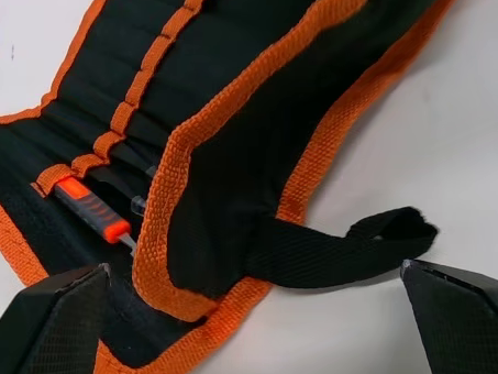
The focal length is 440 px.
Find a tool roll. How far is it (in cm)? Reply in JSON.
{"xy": [184, 135], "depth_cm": 11.2}
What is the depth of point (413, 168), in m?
0.126
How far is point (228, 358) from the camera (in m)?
0.137
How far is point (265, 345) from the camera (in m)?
0.132
